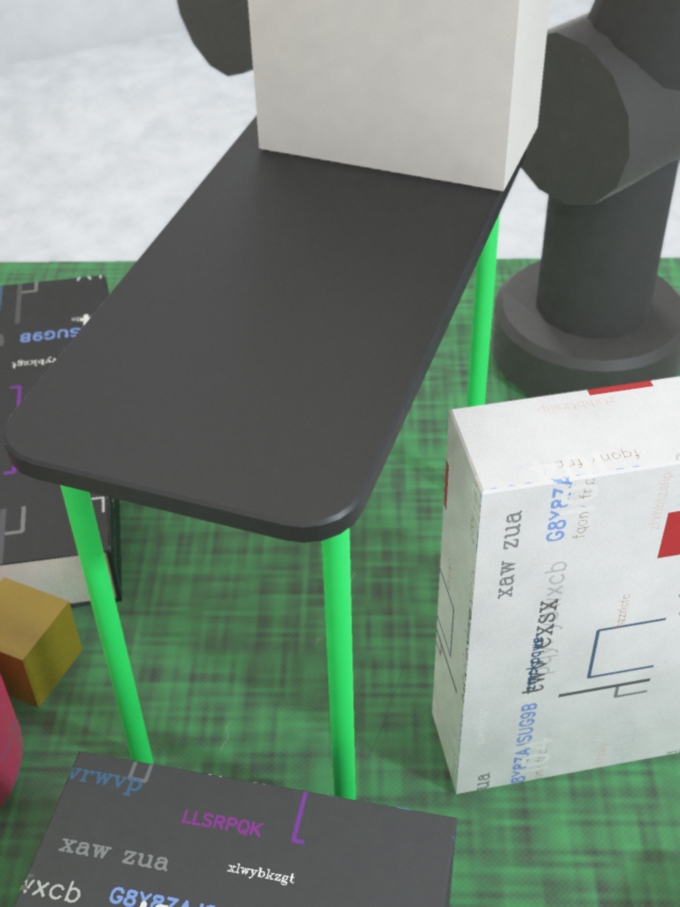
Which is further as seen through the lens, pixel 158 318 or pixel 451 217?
pixel 451 217

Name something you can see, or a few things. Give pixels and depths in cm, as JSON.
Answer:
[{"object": "box", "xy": [560, 585], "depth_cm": 38.8}]

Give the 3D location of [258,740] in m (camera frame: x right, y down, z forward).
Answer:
(-0.033, 0.118, 0.487)

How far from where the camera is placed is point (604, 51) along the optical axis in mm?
506

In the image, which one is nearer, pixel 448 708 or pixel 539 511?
pixel 539 511

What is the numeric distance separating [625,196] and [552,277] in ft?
0.21

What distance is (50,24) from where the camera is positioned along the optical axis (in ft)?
9.03

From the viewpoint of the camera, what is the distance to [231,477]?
0.32m

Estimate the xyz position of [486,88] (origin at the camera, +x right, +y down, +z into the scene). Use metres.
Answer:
(0.050, -0.124, 0.402)

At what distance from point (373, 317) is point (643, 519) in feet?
0.35

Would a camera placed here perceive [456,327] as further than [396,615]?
Yes

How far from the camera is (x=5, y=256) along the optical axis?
2191 mm

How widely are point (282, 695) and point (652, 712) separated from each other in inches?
6.01

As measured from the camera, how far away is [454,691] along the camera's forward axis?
43.8 cm

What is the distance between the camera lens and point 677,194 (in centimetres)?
229.7

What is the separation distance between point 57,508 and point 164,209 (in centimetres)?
184.2

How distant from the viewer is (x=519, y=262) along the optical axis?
73.1 centimetres

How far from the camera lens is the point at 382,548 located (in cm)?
56.2
